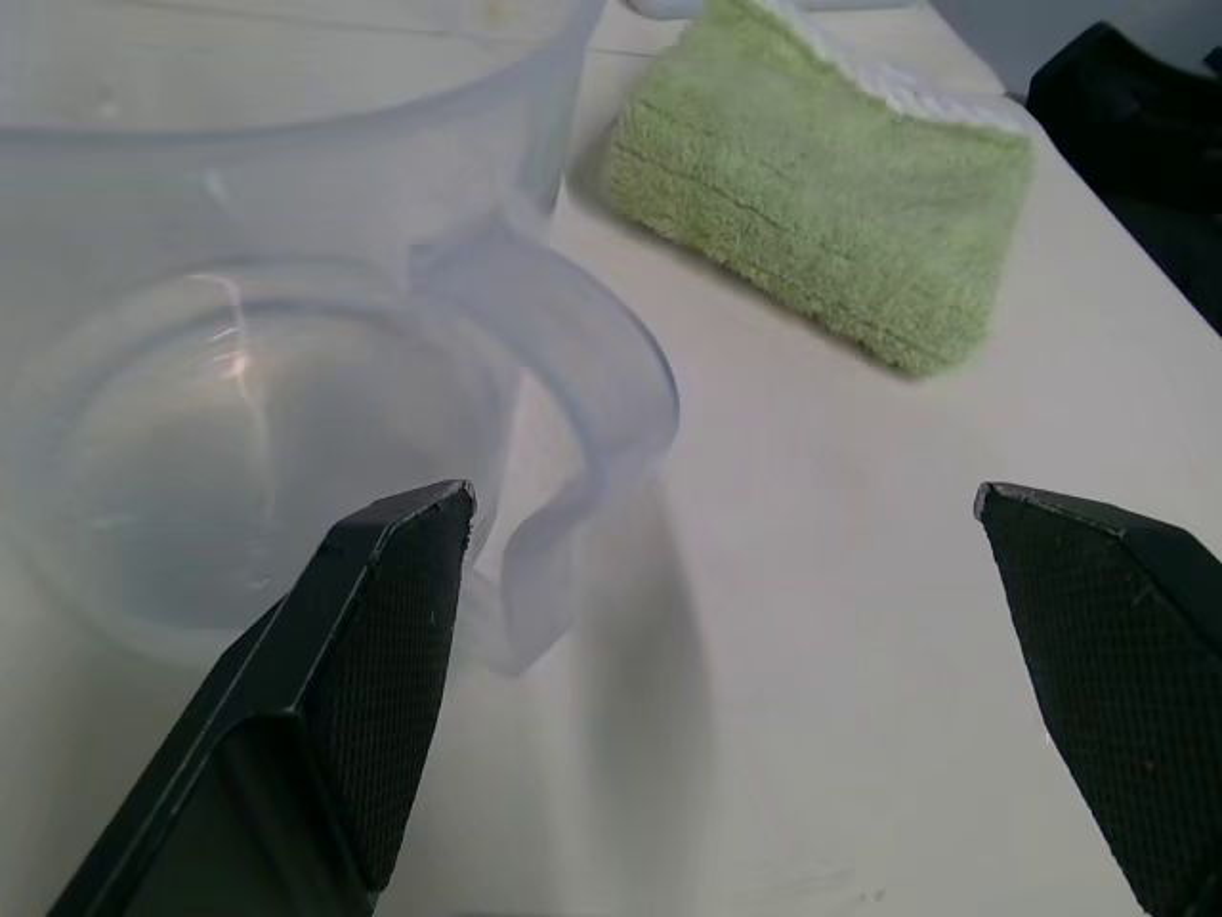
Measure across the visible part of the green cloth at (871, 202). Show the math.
True span ≈ 12.4 cm
Edge pixels: (638, 81), (999, 268)
Span in pixels = √((999 - 638)² + (268 - 81)²) = 407 px
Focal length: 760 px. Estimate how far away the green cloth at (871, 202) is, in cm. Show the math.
Distance from the camera = focal length × true span / span in pixels = 760 × 12.4 / 407 = 23.2 cm
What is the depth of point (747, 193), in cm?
21.9
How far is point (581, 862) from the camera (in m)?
0.129
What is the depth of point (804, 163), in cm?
23.1
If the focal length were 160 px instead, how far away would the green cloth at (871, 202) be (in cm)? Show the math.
Distance from the camera = focal length × true span / span in pixels = 160 × 12.4 / 407 = 4.9 cm
